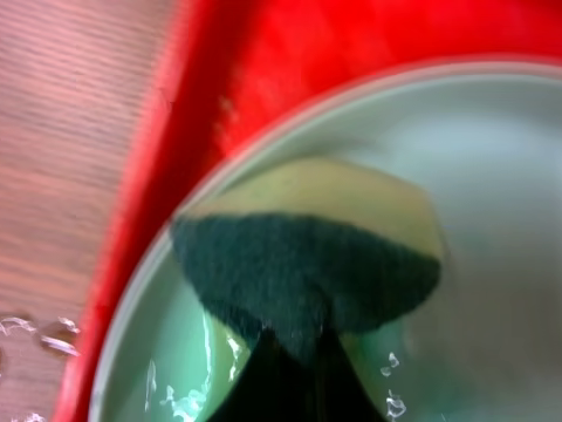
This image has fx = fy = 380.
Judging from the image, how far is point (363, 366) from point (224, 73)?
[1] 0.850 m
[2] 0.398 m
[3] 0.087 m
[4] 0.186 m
[3]
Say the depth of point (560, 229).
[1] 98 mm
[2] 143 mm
[1]
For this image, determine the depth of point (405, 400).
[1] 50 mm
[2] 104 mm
[2]
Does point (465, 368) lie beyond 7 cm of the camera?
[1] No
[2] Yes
[2]
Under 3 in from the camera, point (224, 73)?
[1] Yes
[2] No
[2]
